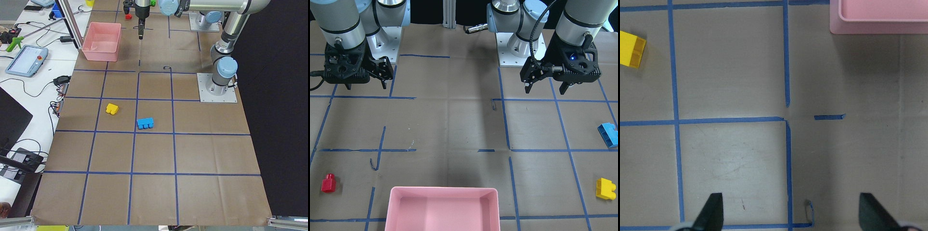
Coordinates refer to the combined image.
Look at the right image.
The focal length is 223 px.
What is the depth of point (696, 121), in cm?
48.1
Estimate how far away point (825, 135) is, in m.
0.481
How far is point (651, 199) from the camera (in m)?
0.494
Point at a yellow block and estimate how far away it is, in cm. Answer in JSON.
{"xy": [631, 49], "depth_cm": 44.1}
